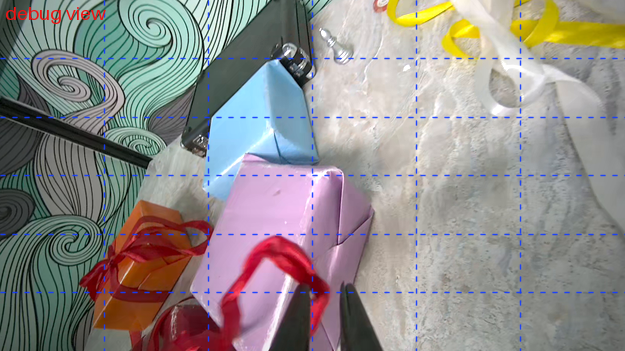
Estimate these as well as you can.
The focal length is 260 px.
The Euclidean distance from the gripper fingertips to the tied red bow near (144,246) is 0.38 m.
